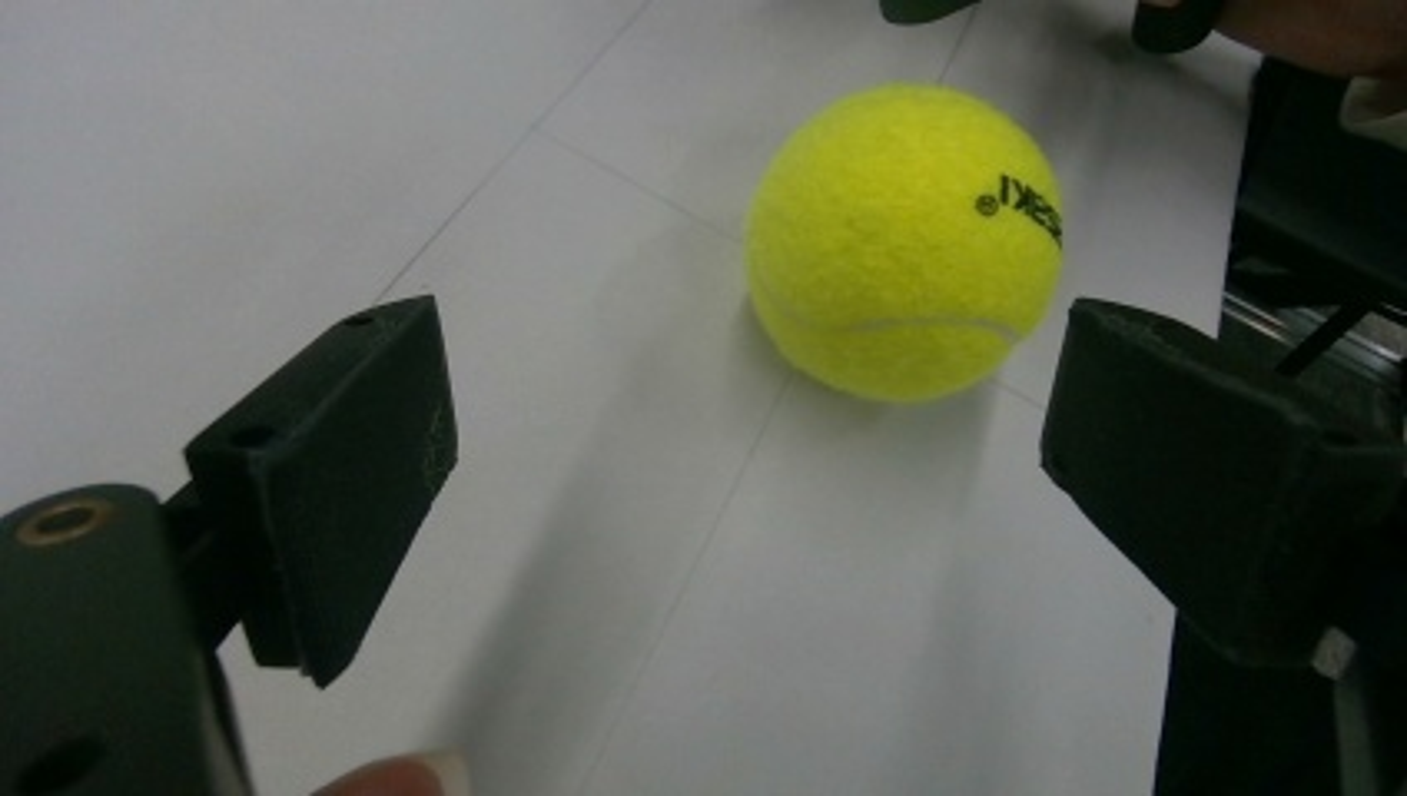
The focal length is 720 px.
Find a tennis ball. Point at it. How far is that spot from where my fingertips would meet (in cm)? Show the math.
Where the fingertips would meet: at (735, 367), depth ≈ 10.8 cm
Tennis ball: at (907, 203), depth ≈ 12.8 cm
Forward = object depth - fingertip depth = 12.8 - 10.8 = 2.0 cm
Right of the fingertips ≈ 3.2 cm
Down from the fingertips ≈ -3.0 cm
Straight-line distance = √(forward² + right² + down²) = √(2.0² + 3.2² + (-3.0)²) = 4.8 cm
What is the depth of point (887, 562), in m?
0.164
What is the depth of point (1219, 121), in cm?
26.3
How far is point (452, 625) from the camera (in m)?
0.140
